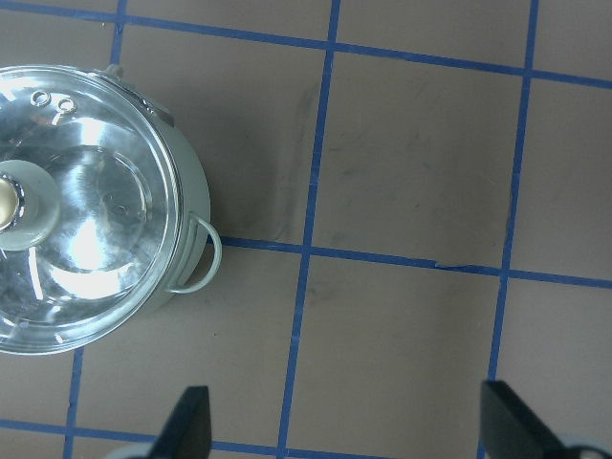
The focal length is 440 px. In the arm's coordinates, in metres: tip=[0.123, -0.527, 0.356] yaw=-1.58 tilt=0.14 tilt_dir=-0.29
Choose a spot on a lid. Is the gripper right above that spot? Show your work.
Lid: at (90, 196)
Spot straight below the gripper: (308, 291)
Gap right in the image ≈ -0.221 m
Gap up in the image ≈ 0.106 m
Image right, in the arm's axes = (cos(yaw), sin(yaw)) = (cos(-1.58), sin(-1.58)) = (-0.009, -1.000)
Image up, in the arm's axes = (-sin(yaw), cos(yaw)) = (1.000, -0.009)
Move = gap right × image right + gap up × image up = -0.221 × (-0.009, -1.000) + 0.106 × (1.000, -0.009) = (0.108, 0.220) m
Goal = tip + move = (0.123, -0.527) + (0.108, 0.220) = (0.231, -0.307) m
Length of the move = √(0.108² + 0.220²) = 0.245 m
Lined up (within 0.02 m)? 0.245 ≥ 0.02, so no
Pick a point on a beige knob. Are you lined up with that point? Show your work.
Beige knob: at (10, 200)
Spot straight below the gripper: (308, 291)
Gap right in the image ≈ -0.215 m
Gap up in the image ≈ 0.088 m
Image right, in the arm's axes = (cos(yaw), sin(yaw)) = (cos(-1.58), sin(-1.58)) = (-0.009, -1.000)
Image up, in the arm's axes = (-sin(yaw), cos(yaw)) = (1.000, -0.009)
Move = gap right × image right + gap up × image up = -0.215 × (-0.009, -1.000) + 0.088 × (1.000, -0.009) = (0.090, 0.214) m
Goal = tip + move = (0.123, -0.527) + (0.090, 0.214) = (0.213, -0.313) m
Length of the move = √(0.090² + 0.214²) = 0.232 m
Lined up (within 0.02 m)? 0.232 ≥ 0.02, so no
